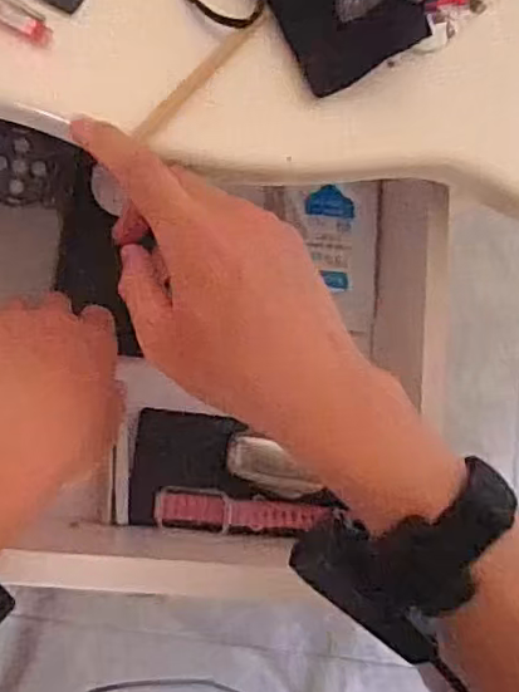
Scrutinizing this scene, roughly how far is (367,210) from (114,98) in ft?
0.80

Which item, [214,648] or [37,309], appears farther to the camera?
[214,648]

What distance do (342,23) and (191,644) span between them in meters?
0.70

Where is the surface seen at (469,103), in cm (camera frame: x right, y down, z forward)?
(12.0, -14.1, 42.3)

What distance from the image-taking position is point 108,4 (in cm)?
37.5

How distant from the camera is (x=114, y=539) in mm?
489

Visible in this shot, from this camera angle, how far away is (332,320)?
1.094 ft

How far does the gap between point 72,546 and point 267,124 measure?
0.968 ft

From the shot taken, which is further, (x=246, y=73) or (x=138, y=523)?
(x=138, y=523)

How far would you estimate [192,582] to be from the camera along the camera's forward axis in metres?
0.45

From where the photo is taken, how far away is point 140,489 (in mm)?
498

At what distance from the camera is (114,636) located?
0.83 metres

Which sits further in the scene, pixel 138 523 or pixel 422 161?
pixel 138 523

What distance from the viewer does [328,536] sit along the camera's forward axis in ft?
1.16

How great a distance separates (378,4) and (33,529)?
1.241 ft

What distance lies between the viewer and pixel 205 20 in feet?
1.27

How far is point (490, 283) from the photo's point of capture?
0.96 m

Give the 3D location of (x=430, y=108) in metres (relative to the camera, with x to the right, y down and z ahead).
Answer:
(0.097, -0.136, 0.416)

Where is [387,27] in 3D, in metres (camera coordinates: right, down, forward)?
(0.070, -0.175, 0.393)

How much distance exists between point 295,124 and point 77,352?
173 millimetres

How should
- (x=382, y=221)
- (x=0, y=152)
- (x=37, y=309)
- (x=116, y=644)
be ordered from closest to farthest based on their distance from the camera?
(x=37, y=309) < (x=0, y=152) < (x=382, y=221) < (x=116, y=644)

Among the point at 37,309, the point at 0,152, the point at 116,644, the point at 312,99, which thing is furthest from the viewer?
the point at 116,644

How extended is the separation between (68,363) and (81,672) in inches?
23.76
